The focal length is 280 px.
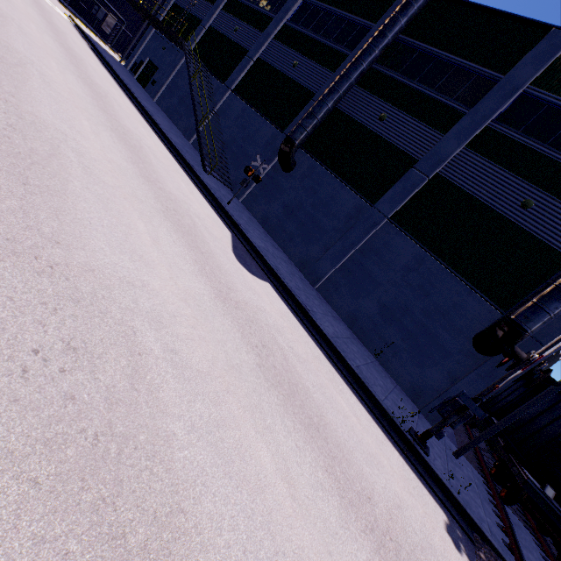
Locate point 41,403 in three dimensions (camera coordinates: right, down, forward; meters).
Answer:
(-1.97, 1.02, 2.32)

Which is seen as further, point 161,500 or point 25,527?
point 161,500

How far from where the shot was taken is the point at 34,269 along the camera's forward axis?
10.6 feet

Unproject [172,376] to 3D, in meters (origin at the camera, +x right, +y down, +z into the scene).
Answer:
(-1.37, 1.22, 3.56)

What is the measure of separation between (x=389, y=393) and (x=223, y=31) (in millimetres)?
28690

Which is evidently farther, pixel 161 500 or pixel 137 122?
pixel 137 122

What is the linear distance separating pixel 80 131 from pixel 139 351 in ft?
23.6

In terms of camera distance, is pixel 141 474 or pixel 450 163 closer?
pixel 141 474

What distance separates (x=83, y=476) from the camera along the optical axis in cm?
217

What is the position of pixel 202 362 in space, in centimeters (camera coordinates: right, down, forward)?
(-116, 123, 420)

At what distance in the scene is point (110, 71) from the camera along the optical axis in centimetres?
2023

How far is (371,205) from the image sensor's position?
1400 centimetres

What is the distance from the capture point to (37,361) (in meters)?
2.53

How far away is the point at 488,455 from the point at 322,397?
1720 cm

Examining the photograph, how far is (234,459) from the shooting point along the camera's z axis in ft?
10.9

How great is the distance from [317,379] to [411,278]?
8.06 metres

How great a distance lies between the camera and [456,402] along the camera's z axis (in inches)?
315

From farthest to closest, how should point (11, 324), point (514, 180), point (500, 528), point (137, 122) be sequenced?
point (137, 122) → point (514, 180) → point (500, 528) → point (11, 324)

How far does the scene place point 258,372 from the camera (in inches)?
202

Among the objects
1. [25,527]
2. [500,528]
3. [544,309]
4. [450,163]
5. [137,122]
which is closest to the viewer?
[25,527]

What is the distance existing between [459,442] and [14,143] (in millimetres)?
18773

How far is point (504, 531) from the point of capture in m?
7.80

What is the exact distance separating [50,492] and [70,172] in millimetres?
5611
